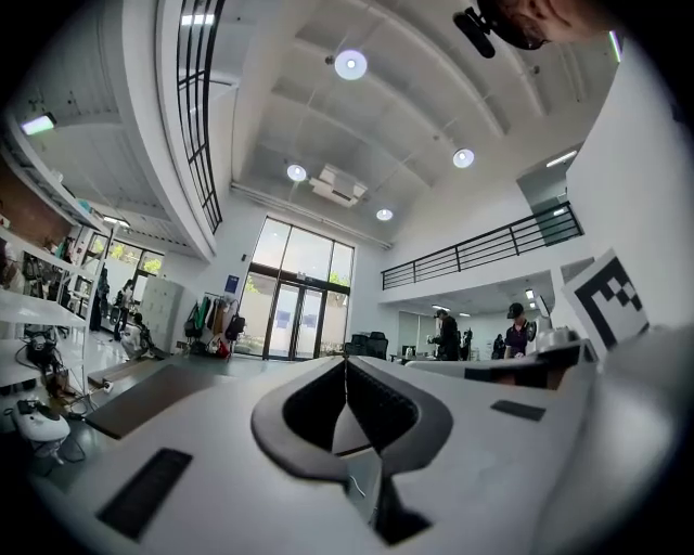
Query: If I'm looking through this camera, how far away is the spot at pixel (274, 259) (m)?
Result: about 5.09 metres
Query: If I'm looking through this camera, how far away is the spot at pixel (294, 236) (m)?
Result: about 5.67 metres
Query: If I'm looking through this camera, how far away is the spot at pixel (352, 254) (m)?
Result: about 6.78 metres
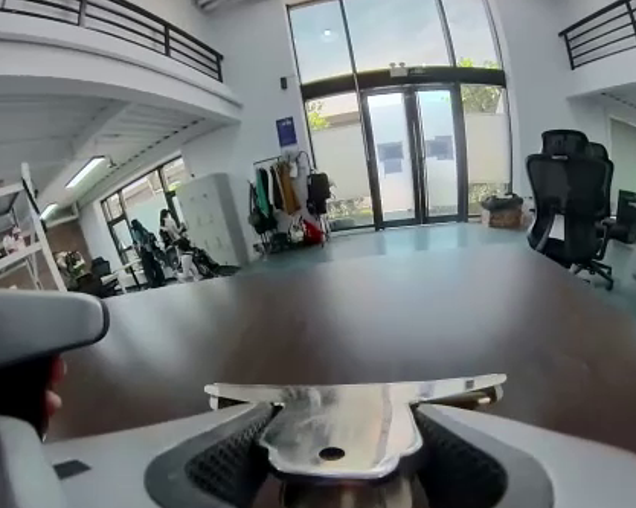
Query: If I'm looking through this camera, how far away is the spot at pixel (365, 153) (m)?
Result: about 3.95 metres
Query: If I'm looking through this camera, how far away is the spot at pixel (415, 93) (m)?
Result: about 3.47 metres
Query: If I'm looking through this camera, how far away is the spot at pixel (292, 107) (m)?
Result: about 3.66 metres
